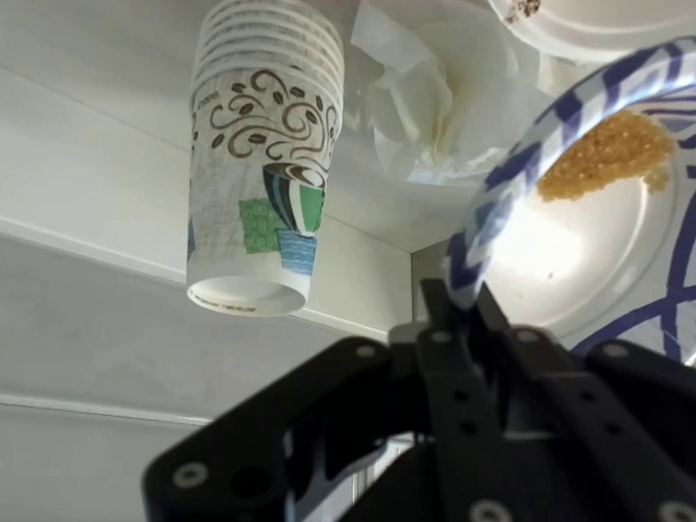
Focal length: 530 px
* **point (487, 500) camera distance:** 7.0 cm
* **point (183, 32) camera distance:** 32.7 cm
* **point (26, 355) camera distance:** 32.6 cm
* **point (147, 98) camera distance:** 38.1 cm
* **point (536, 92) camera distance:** 27.4 cm
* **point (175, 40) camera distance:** 33.3 cm
